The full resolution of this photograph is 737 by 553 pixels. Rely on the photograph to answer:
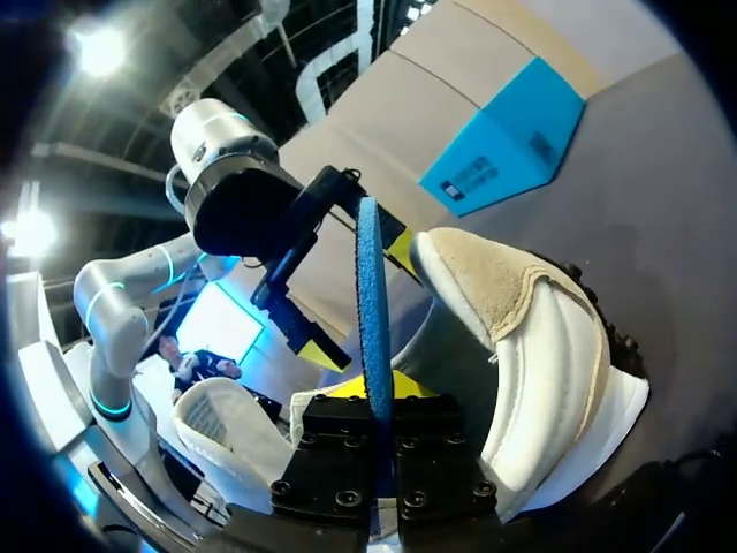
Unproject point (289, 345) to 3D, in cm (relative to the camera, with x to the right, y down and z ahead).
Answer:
(-7.4, 4.8, 17.4)

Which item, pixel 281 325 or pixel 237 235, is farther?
pixel 281 325

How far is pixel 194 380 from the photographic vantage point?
3.558 ft

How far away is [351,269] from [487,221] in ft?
4.303

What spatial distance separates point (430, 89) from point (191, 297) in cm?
258.7

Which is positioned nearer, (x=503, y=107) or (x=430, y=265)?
(x=430, y=265)

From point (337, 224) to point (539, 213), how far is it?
4.618ft

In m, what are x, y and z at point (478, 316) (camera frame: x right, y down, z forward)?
(0.030, 0.011, 0.073)

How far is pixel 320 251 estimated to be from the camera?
5.377ft

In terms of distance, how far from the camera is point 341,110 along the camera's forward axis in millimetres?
1562

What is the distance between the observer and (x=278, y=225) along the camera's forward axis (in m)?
0.163

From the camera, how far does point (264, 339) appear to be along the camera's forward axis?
1.814 m

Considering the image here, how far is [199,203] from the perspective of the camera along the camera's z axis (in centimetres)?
10.3

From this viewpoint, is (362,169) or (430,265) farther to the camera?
(362,169)

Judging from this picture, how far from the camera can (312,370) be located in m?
1.937

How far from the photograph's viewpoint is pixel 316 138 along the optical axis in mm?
1551

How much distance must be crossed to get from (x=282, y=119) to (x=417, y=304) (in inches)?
222.25
